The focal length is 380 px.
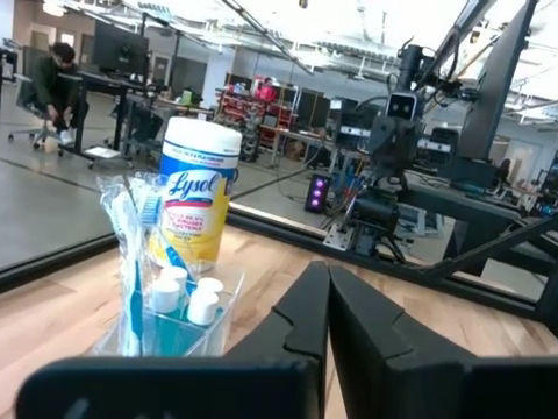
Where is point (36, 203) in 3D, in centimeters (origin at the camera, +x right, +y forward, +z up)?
(-162.8, 257.3, 4.3)

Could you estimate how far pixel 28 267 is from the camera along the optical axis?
402 millimetres

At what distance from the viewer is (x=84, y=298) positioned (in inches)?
14.99

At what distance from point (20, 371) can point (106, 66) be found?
388.5cm

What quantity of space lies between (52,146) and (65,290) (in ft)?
12.84

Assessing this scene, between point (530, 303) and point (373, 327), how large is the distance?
0.61m

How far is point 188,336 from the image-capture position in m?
0.29

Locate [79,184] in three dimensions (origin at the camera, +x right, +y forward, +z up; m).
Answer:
(-1.573, 3.022, 0.197)

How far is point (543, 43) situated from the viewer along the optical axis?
12.095 feet

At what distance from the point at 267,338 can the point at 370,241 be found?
23.27 inches

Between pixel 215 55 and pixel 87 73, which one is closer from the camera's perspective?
pixel 87 73

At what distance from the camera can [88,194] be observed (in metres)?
2.85

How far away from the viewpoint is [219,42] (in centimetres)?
470.7

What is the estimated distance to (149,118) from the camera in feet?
12.67

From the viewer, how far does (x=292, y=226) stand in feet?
2.15

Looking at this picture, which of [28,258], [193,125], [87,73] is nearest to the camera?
[28,258]

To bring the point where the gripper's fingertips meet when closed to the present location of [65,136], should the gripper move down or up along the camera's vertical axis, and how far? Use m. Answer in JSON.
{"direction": "up", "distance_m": 0.711}

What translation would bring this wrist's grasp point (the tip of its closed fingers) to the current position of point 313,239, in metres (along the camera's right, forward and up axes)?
(0.042, 0.505, -0.028)

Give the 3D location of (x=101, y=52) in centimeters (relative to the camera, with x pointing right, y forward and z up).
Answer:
(-163.7, 353.3, 144.7)

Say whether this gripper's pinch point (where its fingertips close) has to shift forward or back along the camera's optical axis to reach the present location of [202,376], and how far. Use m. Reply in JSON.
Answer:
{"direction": "back", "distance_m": 0.073}

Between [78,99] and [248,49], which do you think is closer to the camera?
[78,99]

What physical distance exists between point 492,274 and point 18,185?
313.5 cm

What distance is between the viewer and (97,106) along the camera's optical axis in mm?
4364

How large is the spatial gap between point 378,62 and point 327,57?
0.60 m

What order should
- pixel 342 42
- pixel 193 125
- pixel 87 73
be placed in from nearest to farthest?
pixel 193 125 < pixel 87 73 < pixel 342 42

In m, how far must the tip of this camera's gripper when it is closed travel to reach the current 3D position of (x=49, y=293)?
0.37

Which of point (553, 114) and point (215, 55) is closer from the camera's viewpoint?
point (553, 114)
